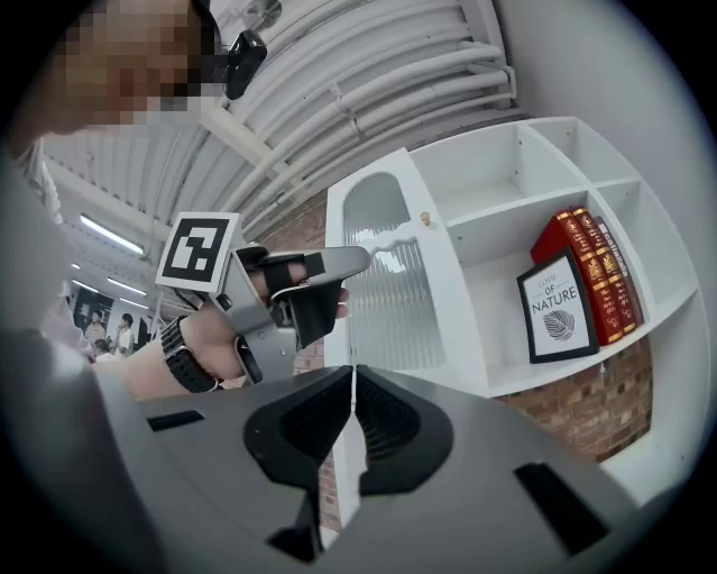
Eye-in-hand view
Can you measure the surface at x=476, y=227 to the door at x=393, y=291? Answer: Approximately 23.1cm.
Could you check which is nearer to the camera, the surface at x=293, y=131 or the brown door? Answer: There isn't a brown door in this view.
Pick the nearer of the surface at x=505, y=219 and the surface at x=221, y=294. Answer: I'd say the surface at x=221, y=294.
